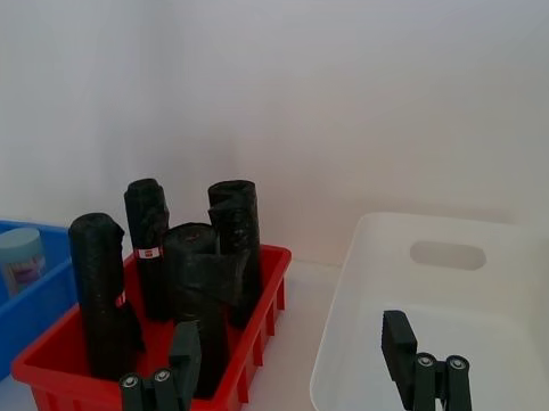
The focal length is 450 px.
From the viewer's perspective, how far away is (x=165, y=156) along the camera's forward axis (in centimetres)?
62.7

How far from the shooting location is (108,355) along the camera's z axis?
407 millimetres

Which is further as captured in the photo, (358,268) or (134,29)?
(134,29)

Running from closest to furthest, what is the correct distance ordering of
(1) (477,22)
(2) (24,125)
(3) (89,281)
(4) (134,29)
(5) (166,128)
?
(3) (89,281)
(1) (477,22)
(4) (134,29)
(5) (166,128)
(2) (24,125)

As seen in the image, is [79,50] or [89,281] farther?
[79,50]

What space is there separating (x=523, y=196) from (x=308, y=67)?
0.292 metres

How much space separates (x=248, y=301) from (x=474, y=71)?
0.343 metres

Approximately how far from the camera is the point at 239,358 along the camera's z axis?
1.174 ft

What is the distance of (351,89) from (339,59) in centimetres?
3.6

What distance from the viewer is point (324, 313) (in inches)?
20.55

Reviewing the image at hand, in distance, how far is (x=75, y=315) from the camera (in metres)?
0.414

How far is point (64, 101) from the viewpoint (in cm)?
63.7

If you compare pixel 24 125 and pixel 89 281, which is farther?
pixel 24 125

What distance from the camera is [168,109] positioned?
597mm

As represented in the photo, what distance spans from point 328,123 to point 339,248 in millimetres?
173

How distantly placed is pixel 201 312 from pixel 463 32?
385 millimetres

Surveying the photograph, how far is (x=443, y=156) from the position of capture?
0.520m

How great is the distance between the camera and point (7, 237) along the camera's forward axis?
52.1cm

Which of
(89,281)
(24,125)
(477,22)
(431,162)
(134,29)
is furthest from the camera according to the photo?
(24,125)

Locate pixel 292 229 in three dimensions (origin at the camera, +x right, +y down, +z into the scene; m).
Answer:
(0.024, 0.032, 0.618)

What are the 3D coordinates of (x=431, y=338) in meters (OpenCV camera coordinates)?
(0.165, 0.140, 0.472)

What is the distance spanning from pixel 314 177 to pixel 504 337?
0.279 m

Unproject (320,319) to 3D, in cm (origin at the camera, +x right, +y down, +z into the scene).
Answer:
(5.3, 12.9, 51.3)
